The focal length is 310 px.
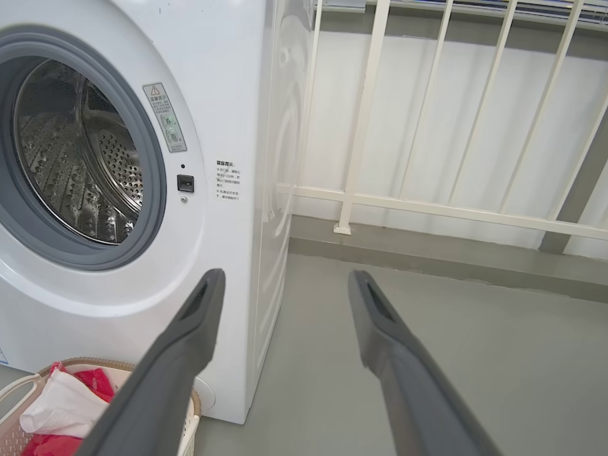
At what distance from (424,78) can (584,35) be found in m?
0.538

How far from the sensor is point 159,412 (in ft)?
0.187

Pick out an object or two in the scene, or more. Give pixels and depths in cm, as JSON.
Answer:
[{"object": "white front-loading washer", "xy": [227, 94], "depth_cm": 35.2}, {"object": "white railing", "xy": [441, 213], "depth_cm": 134.9}, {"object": "bare grey floor", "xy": [505, 355], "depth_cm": 88.2}]

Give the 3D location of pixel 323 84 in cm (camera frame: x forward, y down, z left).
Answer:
(131.5, -58.0, -7.4)

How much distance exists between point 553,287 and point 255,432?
1.273m

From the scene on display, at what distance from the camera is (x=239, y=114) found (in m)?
0.358

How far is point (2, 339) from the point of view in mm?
552

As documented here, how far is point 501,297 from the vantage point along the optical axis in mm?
1188

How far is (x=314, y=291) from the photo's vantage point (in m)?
1.072

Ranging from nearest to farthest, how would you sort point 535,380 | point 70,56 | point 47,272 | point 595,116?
point 70,56 → point 47,272 → point 535,380 → point 595,116

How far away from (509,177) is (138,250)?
142.7cm

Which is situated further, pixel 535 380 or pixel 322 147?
pixel 322 147

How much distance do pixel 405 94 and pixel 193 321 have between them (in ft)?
4.709

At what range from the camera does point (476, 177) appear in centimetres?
135.9

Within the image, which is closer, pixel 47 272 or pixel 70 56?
pixel 70 56

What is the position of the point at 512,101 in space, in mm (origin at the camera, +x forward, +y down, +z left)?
(1264, -480, -784)

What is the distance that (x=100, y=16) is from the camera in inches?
13.73

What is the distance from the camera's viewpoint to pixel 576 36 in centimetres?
117.1
